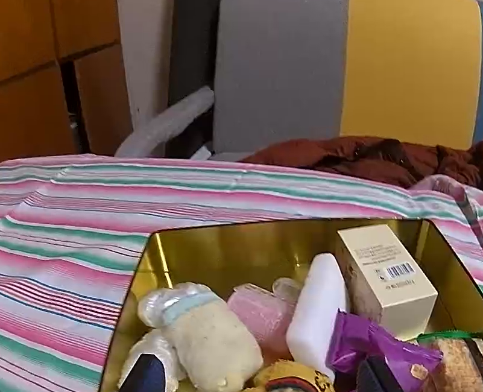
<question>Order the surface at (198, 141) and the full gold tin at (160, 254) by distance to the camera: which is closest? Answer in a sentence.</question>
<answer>The full gold tin at (160, 254) sits closer.</answer>
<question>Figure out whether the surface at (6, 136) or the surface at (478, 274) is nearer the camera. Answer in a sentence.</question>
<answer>The surface at (478, 274) is in front.</answer>
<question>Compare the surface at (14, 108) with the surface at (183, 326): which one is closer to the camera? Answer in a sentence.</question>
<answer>The surface at (183, 326) is nearer.</answer>
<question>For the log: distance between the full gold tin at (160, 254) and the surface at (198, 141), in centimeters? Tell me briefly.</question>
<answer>Looks like 91.6 cm.</answer>
